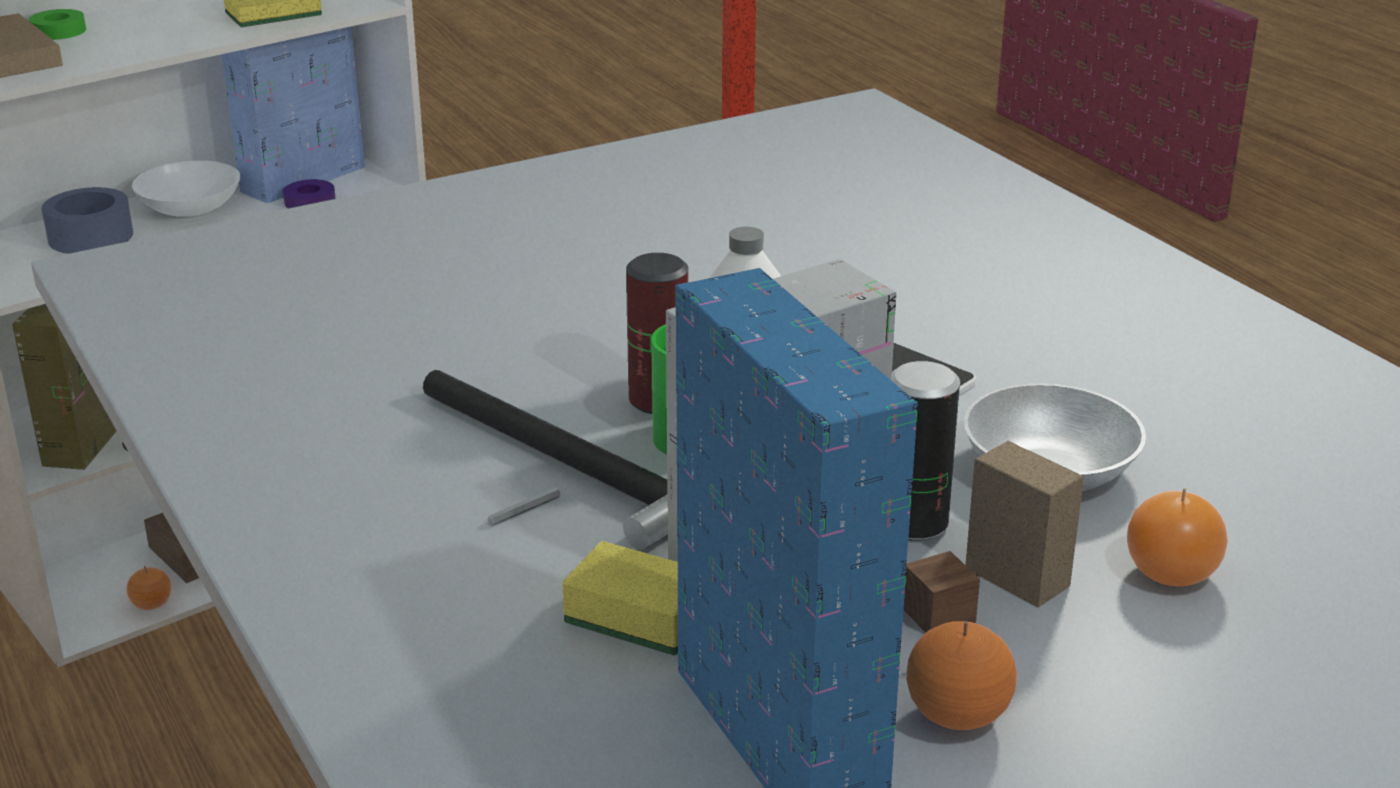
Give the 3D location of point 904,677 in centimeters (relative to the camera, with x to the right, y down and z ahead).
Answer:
(14.2, 19.7, 125.8)

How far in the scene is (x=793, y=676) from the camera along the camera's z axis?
1.08 m

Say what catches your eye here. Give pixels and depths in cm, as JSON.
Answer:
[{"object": "hammer", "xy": [563, 451], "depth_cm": 148.6}, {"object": "sponge", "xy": [625, 597], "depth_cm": 127.7}]

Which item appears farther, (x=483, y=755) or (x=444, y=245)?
(x=444, y=245)

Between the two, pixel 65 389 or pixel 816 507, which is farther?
pixel 65 389

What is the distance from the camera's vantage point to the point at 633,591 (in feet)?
4.21

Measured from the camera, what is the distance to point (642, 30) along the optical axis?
15.822 feet

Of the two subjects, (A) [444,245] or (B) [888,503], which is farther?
(A) [444,245]

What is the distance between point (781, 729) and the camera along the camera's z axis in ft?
3.65

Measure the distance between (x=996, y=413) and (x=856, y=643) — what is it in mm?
512

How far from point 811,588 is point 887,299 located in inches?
12.80

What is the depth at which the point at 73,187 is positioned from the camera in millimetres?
2444

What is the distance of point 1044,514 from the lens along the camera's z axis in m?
1.29

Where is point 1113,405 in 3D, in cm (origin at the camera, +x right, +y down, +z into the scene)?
(34.4, 1.0, 150.8)

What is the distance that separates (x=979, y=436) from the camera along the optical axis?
4.912 ft

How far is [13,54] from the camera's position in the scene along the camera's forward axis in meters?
2.15

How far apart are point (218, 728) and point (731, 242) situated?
3.846 ft

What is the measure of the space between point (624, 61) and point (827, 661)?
3705 millimetres
